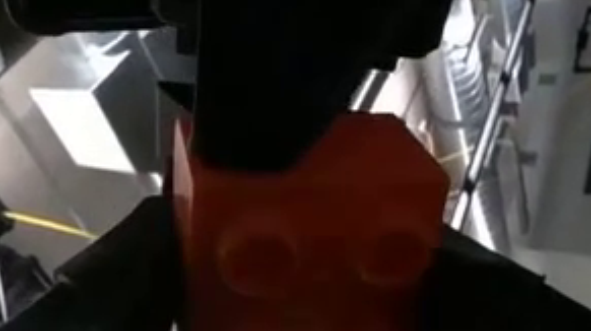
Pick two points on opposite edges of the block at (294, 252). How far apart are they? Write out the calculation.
True span ≈ 3.2 cm
Endpoints: (183, 257), (438, 247)
Span in pixels = √((438 - 183)² + (257 - 247)²) = 255 px
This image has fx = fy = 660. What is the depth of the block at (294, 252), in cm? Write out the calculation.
Depth = focal length · true span / span in pixels = 660 · 3.2 / 255 = 8.3 cm
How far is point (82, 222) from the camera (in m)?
2.434
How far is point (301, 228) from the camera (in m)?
0.083
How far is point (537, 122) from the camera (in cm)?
508.1
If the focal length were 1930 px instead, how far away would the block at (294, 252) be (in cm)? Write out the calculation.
Depth = focal length · true span / span in pixels = 1930 · 3.2 / 255 = 24.2 cm
